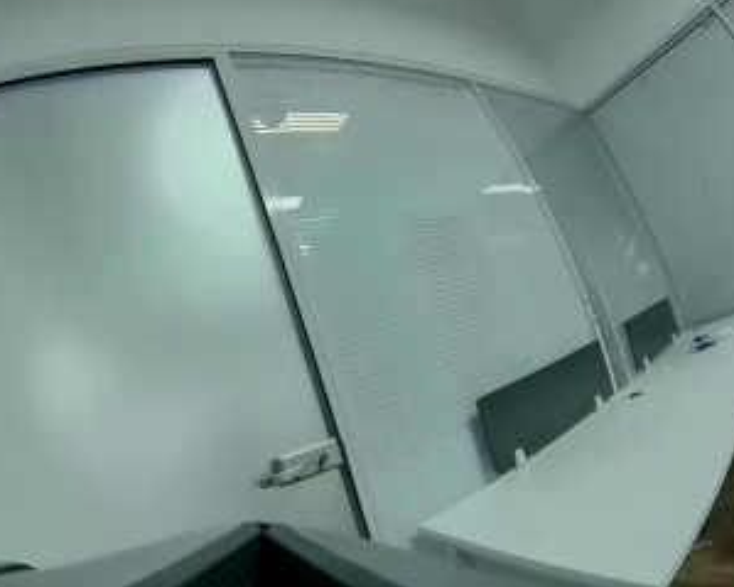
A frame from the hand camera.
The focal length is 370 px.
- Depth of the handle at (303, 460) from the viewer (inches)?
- 30.3 in
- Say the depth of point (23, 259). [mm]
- 608 mm
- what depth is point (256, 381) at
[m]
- 0.793 m
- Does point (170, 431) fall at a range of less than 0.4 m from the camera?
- no
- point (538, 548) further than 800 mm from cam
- no
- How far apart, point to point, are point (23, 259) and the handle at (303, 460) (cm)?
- 80.3 cm
